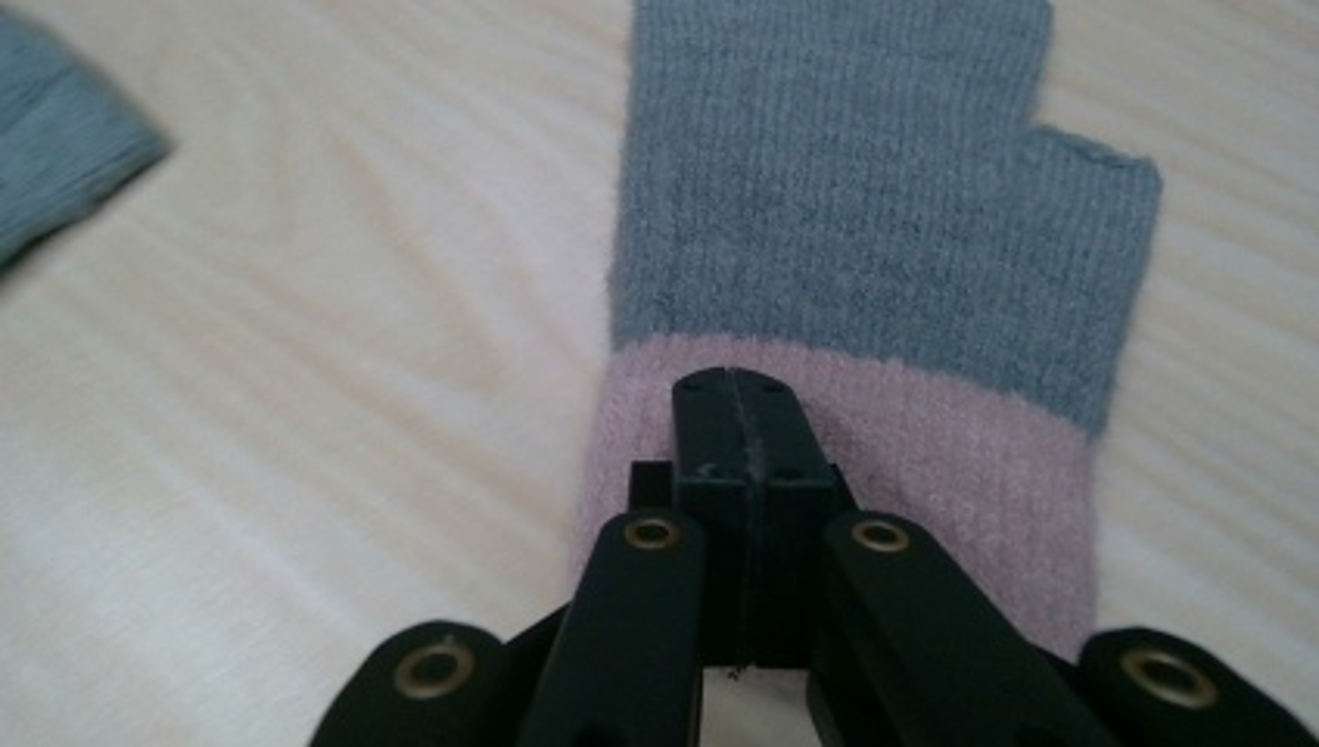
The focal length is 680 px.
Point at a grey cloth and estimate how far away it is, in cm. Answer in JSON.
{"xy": [860, 216], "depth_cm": 13.5}
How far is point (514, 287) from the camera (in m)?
0.137
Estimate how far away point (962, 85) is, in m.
0.149
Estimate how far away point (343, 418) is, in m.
0.128
